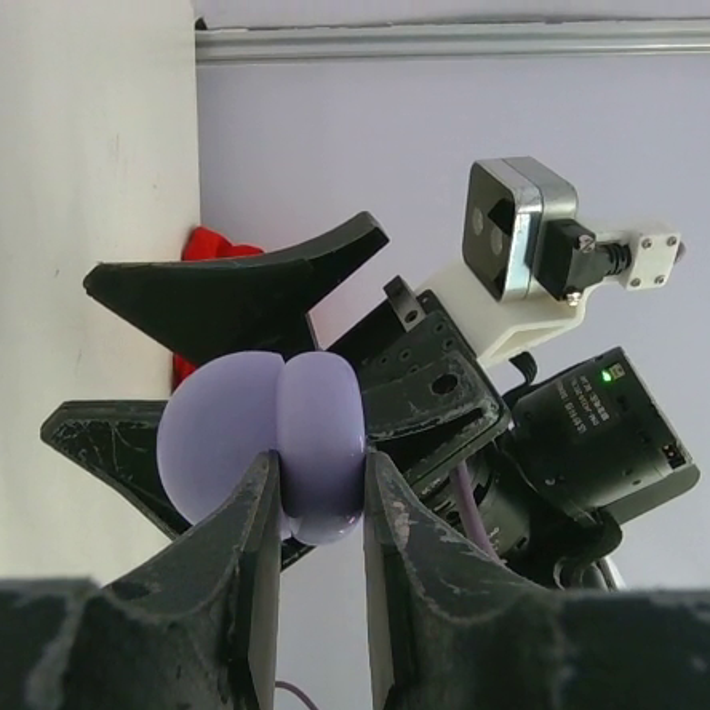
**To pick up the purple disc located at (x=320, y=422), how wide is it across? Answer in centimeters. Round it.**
2

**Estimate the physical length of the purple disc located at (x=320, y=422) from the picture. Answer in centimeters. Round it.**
5

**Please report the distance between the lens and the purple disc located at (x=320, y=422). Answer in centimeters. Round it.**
14

